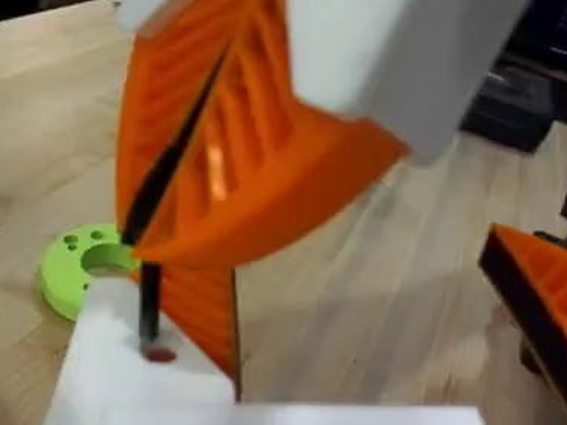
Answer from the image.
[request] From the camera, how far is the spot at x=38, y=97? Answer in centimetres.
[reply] The spot at x=38, y=97 lies at roughly 55.7 centimeters from the camera.
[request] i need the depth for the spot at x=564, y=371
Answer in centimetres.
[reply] The photo places the spot at x=564, y=371 at a depth of 10.5 centimeters.
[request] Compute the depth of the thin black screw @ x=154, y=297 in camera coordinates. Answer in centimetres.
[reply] The scene depth at the thin black screw @ x=154, y=297 is 10.9 centimeters.
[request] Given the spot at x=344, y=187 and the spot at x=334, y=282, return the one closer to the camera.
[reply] For the spot at x=344, y=187 versus the spot at x=334, y=282, closer to the camera is the spot at x=344, y=187.
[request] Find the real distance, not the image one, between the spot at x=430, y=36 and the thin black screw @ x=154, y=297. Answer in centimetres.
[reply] The spot at x=430, y=36 and the thin black screw @ x=154, y=297 sit about 7.3 centimeters from each other.
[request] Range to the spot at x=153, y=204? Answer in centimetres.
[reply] The camera's distance to the spot at x=153, y=204 comes out to 14.1 centimeters.
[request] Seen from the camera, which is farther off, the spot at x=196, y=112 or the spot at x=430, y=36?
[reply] Comparing how far the spot at x=196, y=112 and the spot at x=430, y=36 are from the camera, the farther is the spot at x=196, y=112.
